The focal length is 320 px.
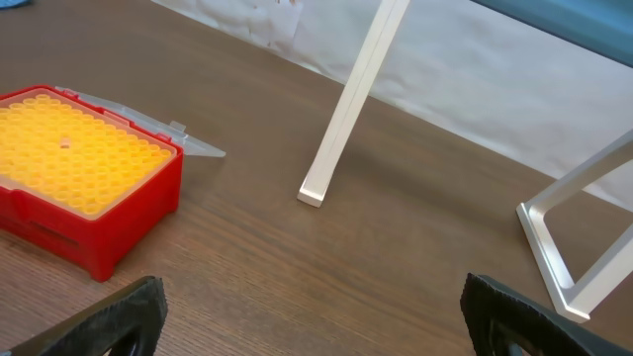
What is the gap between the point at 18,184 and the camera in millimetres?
177

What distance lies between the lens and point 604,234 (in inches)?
19.04

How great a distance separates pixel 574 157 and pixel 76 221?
70.3cm

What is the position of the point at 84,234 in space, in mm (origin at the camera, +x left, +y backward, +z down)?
(130, -182, 31)

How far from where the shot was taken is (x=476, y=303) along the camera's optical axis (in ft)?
0.30

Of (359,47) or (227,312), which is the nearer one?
(227,312)

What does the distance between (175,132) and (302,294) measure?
8.19 inches

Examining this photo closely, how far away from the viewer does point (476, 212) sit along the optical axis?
0.42 metres

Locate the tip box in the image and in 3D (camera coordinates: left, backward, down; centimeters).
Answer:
[84,173], at (14.2, -19.8, -0.4)

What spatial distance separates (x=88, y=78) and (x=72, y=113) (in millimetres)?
173

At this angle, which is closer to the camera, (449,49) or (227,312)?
(227,312)

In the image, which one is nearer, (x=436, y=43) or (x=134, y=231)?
(x=134, y=231)

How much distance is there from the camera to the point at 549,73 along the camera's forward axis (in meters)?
0.51

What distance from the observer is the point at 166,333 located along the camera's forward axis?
201 millimetres

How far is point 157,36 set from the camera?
19.78 inches

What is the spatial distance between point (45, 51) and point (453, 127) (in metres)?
0.61

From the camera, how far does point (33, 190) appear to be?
0.18m

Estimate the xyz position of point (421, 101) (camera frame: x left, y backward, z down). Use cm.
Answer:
(-19.2, -57.8, -14.1)
